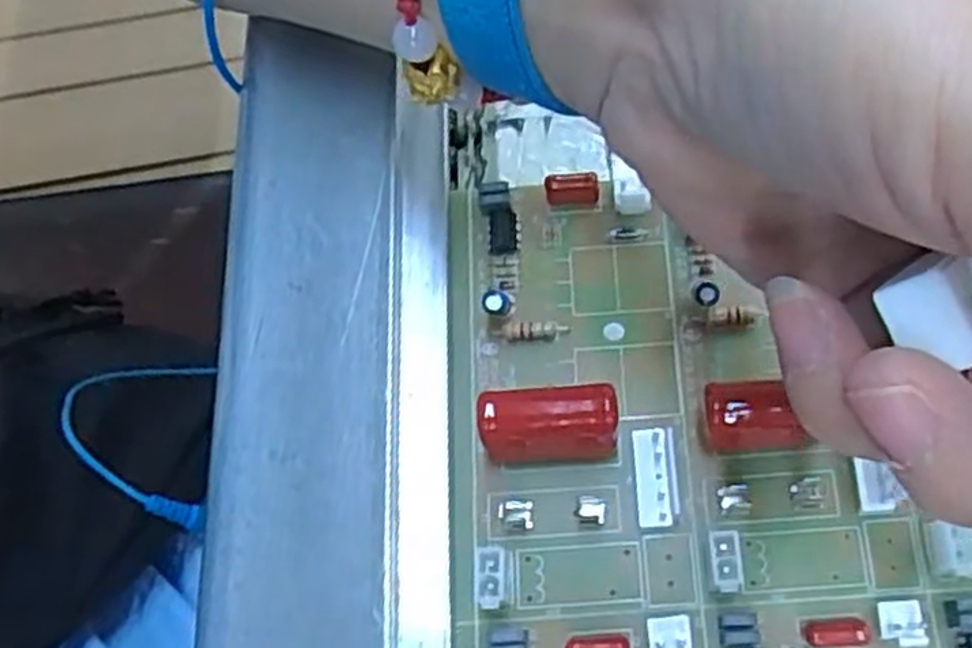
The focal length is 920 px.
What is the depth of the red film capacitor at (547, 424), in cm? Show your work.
Opposite edges: (477, 431), (618, 421)
Real size: about 2.9 cm
Size in pixels = sqrt((618 - 477)^2 + (431 - 421)^2) = 141 px
Distance from the camera = focal length * real size / size in pixels = 920 * 2.9 / 141 = 18.9 cm
